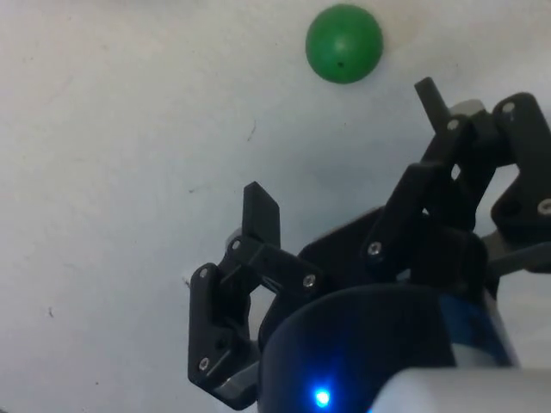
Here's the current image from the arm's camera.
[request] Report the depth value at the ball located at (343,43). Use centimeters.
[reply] roughly 28.8 centimeters
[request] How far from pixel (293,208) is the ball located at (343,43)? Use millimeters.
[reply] roughly 158 millimeters
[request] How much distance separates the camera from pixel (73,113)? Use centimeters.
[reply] roughly 37.2 centimeters
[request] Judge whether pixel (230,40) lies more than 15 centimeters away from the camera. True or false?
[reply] true
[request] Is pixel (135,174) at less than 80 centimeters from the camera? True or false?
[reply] true
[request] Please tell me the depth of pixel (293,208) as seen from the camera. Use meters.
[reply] roughly 0.417 meters
